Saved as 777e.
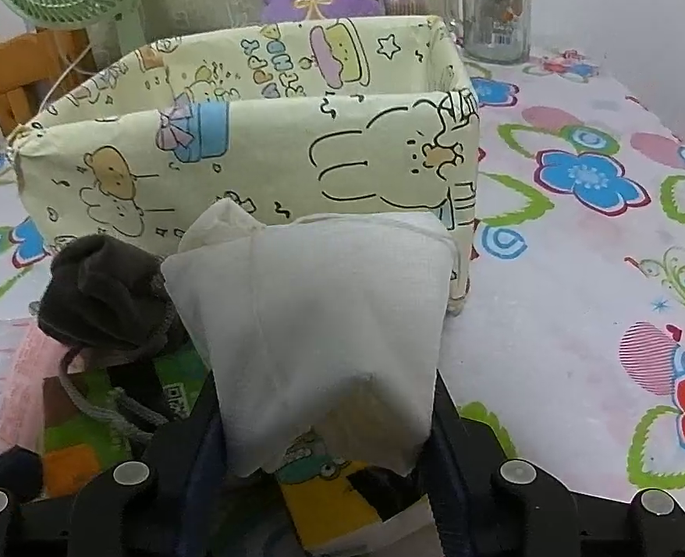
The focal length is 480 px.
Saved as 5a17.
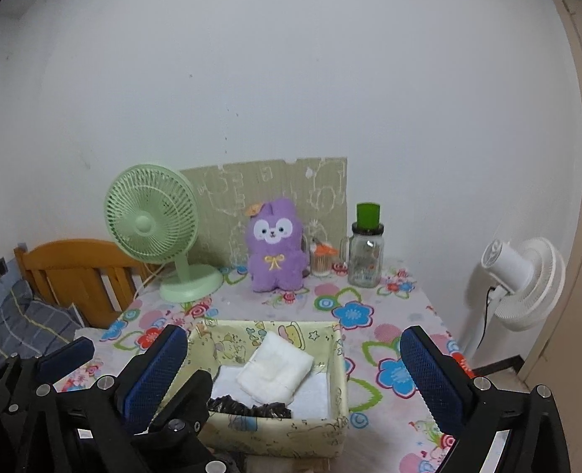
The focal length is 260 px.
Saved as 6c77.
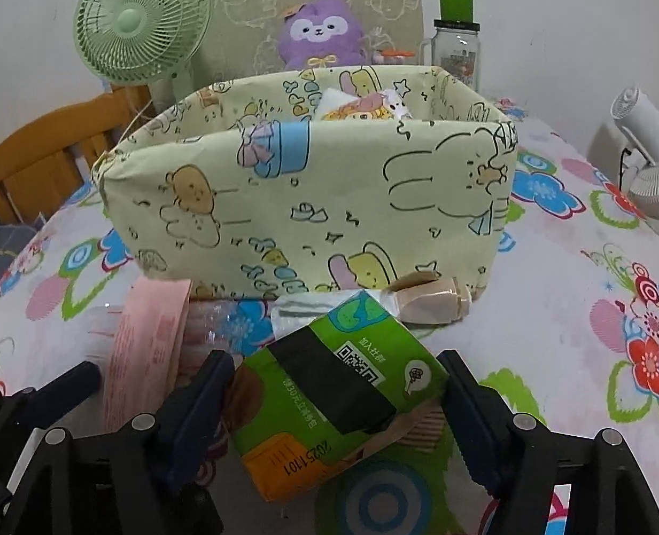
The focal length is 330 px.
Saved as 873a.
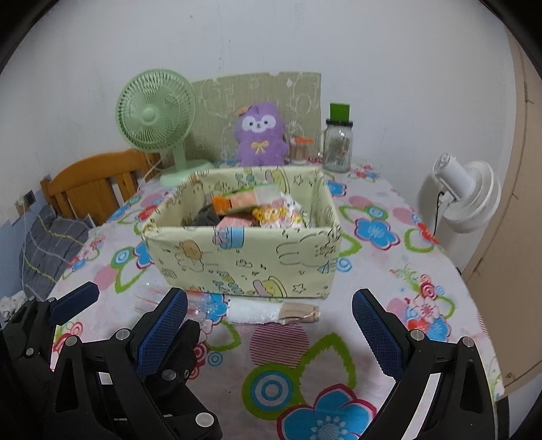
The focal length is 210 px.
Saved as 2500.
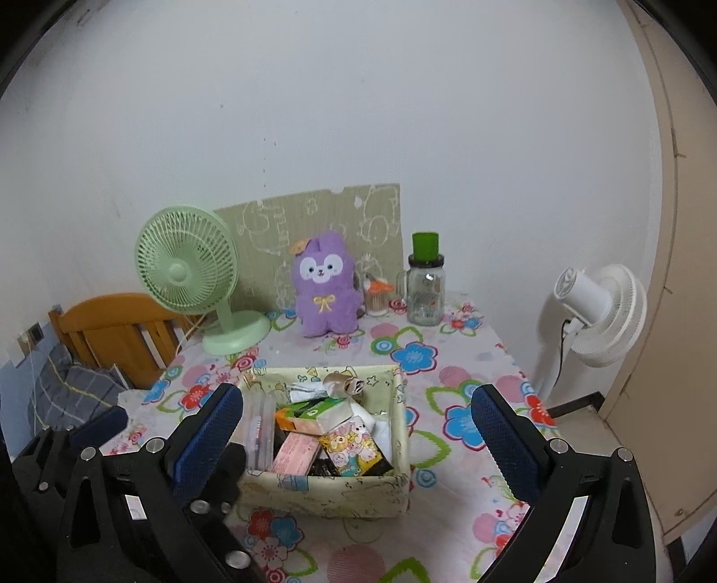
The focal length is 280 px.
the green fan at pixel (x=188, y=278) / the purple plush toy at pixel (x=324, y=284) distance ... 26 cm
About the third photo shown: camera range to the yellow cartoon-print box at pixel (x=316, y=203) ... 13 cm
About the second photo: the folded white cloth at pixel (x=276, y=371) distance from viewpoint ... 29 cm
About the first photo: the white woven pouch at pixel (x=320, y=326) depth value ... 10 cm
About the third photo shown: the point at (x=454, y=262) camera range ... 15 cm
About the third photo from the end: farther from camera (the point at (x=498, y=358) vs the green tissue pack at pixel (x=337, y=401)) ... the point at (x=498, y=358)
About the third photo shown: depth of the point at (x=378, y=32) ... 48 cm
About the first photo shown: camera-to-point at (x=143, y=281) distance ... 16 cm
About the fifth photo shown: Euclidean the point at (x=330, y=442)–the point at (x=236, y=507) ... 16 cm
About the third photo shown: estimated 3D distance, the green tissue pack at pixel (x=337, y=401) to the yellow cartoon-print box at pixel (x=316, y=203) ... 8 cm
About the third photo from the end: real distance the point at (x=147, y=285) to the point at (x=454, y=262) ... 16 cm
